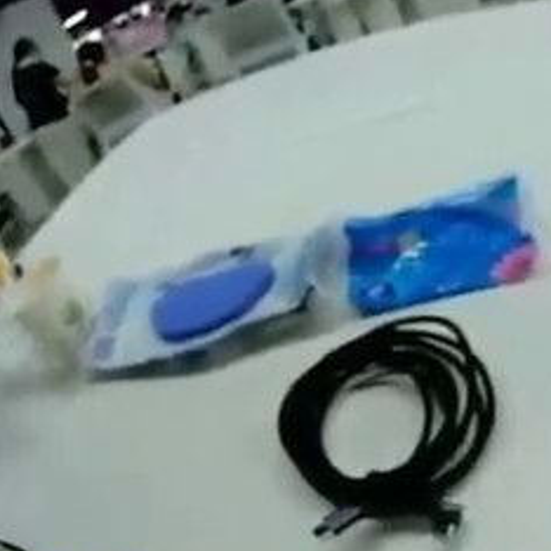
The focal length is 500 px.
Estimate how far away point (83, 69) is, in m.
2.292
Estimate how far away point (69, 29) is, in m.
3.741
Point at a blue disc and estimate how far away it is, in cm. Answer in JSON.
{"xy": [196, 304], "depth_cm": 37.8}
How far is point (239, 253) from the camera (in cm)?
42.1
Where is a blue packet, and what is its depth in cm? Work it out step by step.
Location: (465, 243)
Edges: (347, 273), (524, 226)
Apparent size = sqrt((524 - 347)^2 + (273 - 226)^2) = 183 px
True size ≈ 12.3 cm
Distance = focal length * true size / apparent size = 500 * 12.3 / 183 = 33.6 cm
